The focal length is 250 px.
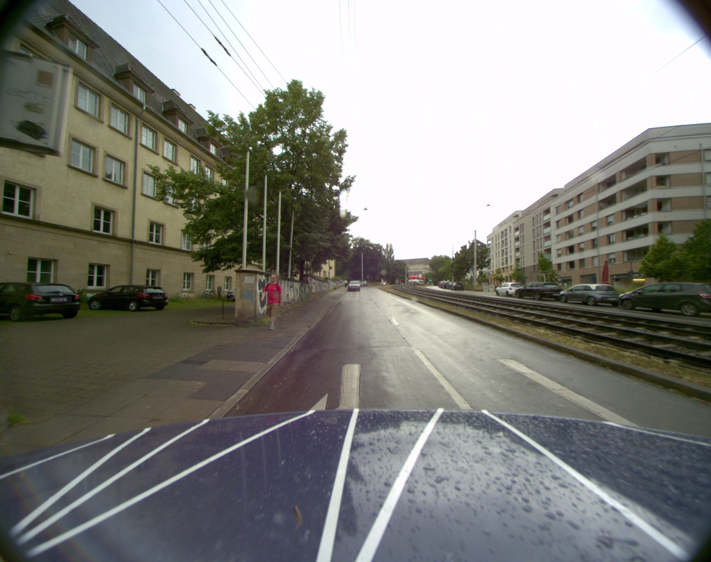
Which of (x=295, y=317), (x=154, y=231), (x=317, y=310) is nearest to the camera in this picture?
(x=295, y=317)

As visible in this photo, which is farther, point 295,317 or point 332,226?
point 332,226

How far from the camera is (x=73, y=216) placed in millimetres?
15508

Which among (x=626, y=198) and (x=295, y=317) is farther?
(x=626, y=198)

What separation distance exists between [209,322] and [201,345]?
4292mm

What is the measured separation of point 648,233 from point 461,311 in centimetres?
3769

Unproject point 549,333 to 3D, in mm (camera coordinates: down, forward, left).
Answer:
(1560, 7795, -5995)

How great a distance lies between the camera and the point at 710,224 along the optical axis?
27.2 meters

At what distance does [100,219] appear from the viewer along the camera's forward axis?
19.9 meters

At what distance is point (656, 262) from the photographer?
23078 millimetres

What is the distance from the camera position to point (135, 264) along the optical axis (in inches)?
754

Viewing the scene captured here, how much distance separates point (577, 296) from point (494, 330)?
51.2 feet

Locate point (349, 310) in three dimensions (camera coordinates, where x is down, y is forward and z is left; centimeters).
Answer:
(151, 1404, 41)

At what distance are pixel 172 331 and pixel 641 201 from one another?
51.1 metres

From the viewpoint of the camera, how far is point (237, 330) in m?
8.30

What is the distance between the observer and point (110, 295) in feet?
48.9

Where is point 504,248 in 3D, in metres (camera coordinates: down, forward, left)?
(-10.98, 78.54, -46.39)

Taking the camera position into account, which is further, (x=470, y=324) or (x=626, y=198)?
(x=626, y=198)

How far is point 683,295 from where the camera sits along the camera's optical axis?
11872 mm

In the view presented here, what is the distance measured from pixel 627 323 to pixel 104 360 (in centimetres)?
1660

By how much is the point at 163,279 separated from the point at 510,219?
87.4 metres

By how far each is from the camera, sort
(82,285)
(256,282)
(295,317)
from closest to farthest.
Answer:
(256,282) → (295,317) → (82,285)

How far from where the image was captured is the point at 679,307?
469 inches
